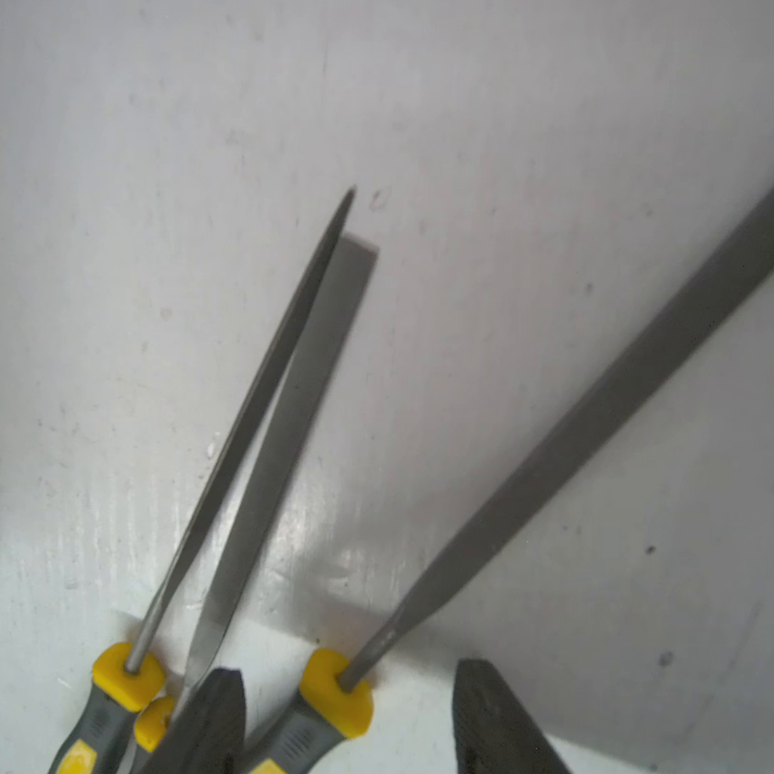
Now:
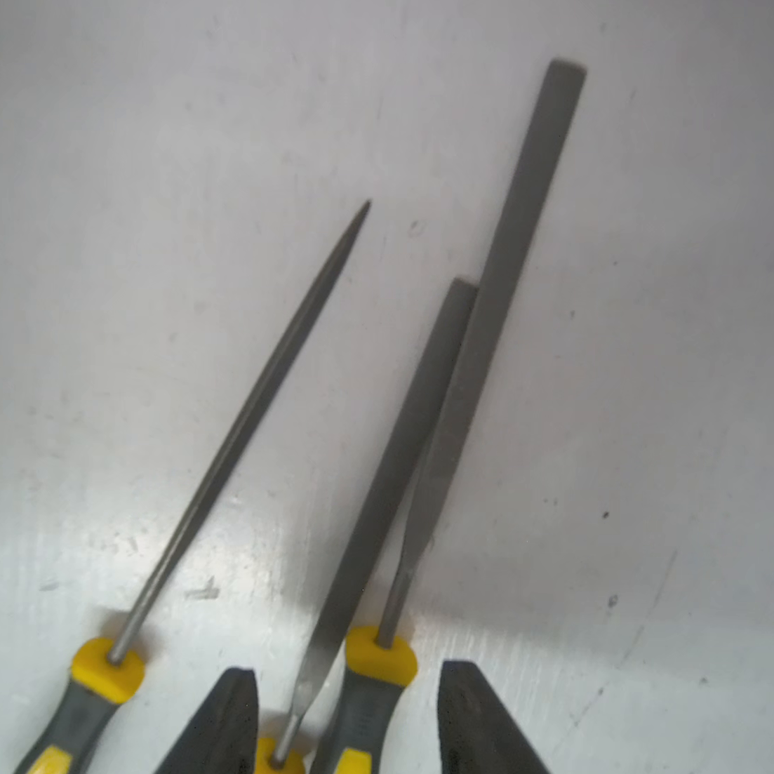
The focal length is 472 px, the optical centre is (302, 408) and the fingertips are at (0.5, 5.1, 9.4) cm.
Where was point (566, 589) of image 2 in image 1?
[603, 639]
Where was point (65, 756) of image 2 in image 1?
[91, 752]
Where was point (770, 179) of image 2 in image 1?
out of view
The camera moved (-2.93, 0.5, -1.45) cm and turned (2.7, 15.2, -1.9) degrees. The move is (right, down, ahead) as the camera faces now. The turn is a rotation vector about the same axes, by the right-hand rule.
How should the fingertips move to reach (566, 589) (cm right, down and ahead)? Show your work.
Match in image 1: (603, 639)
Lens distortion: small
Without the rotation = (603, 639) rotated by (-2.7, -15.2, 1.9) degrees = (447, 645)
Parallax in x = 447 - 566 = -119 px
Pixels from centre = 447 - 302 = 145 px
Depth = (focal length * move right - pixels from centre * move ahead) / parallax = (472 * (-2.93) - 145 * (-1.45)) / (-119) = (-1382.96 - (-210.25)) / (-119) = -1172.71 / (-119) = 9.9 cm
Right of the camera: about 5.5 cm
Down from the camera: about 3.5 cm
Offset = (right, down, depth) - fingertips = (5.5, 3.5, 9.9) - (0.5, 5.1, 9.4) = (5.0, -1.6, 0.5) cm
If I closed now, would that point be between the fingertips? maybe
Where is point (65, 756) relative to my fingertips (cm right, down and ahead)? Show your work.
Match in image 1: (91, 752)
Lens distortion: small
Without the rotation = (91, 752) rotated by (-2.7, -15.2, 1.9) degrees = (-114, 846)
Parallax in x = -114 - 65 = -179 px
Pixels from centre = -114 - 302 = -416 px
Depth = (focal length * move right - pixels from centre * move ahead) / parallax = (472 * (-2.93) - (-416) * (-1.45)) / (-179) = (-1382.96 - 603.2) / (-179) = -1986.16 / (-179) = 11.1 cm
Right of the camera: about -5.6 cm
Down from the camera: about 7.7 cm
Offset = (right, down, depth) - fingertips = (-5.6, 7.7, 11.1) - (0.5, 5.1, 9.4) = (-6.1, 2.6, 1.7) cm
If I closed now, would that point be between the fingertips? no
